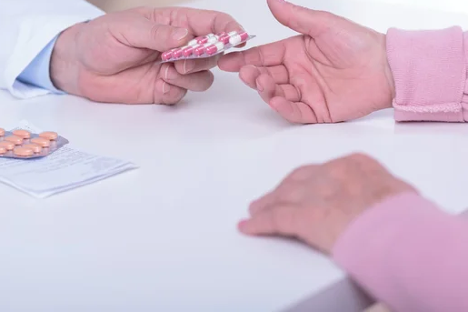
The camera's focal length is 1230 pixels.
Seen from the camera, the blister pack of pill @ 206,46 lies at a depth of 108.2 cm.
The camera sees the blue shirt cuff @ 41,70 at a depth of 120.8 cm.
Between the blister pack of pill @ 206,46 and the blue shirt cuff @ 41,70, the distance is 20.6 cm.
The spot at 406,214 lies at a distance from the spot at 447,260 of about 4.5 cm.
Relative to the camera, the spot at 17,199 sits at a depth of 94.2 cm.
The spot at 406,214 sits 84.8 cm from the camera.
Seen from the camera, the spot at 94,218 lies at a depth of 91.0 cm.
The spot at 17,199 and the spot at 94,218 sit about 7.1 cm from each other.
